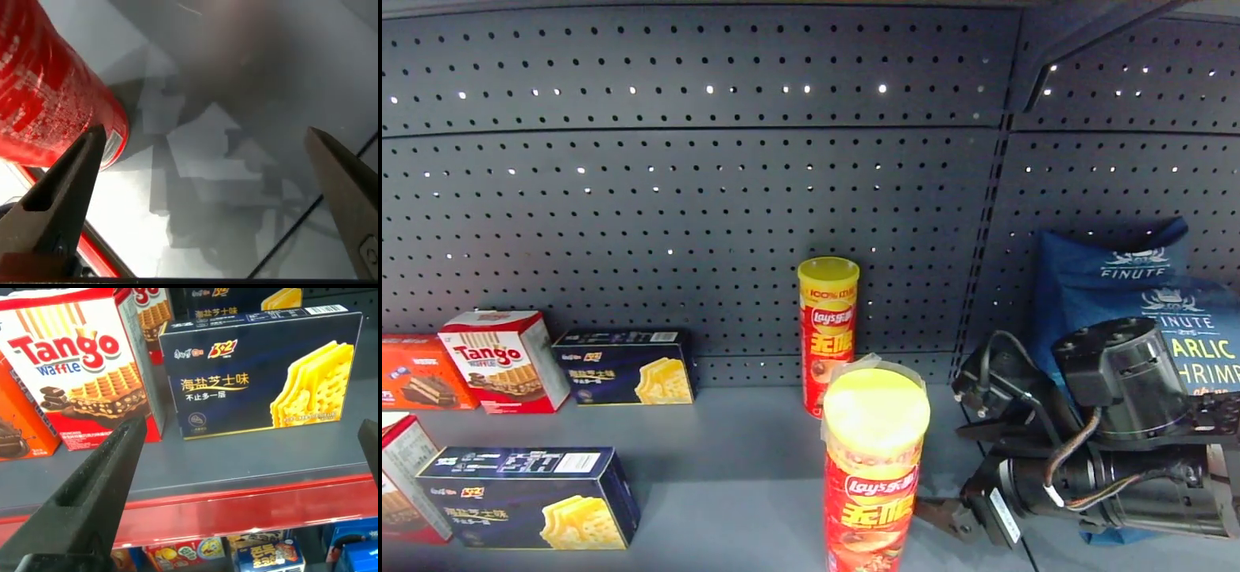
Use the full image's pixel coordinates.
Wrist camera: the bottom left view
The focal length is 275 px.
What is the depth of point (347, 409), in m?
0.269
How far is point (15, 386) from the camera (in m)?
0.216
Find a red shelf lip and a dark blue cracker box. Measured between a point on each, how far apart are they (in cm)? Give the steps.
Red shelf lip: pixel (298, 497), depth ≈ 21.4 cm
Dark blue cracker box: pixel (260, 367), depth ≈ 21.7 cm
Difference across the image ≈ 10.7 cm
Depth difference = 21.7 - 21.4 = 0.3 cm
Total distance = √(difference across the image² + depth difference²) = √(10.7² + 0.3²) = 10.7 cm
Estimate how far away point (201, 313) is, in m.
0.358
